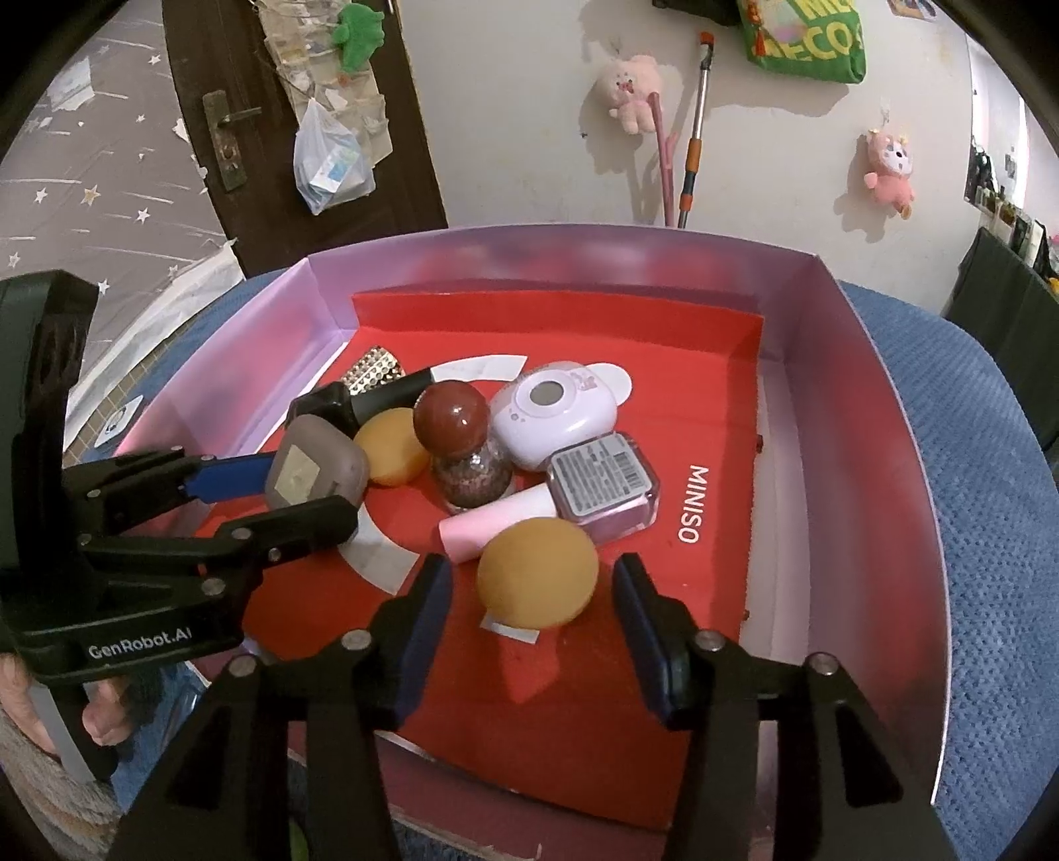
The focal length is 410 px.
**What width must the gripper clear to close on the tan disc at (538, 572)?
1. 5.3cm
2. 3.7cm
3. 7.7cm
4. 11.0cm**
2

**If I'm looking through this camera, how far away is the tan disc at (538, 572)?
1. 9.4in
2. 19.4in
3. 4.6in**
3

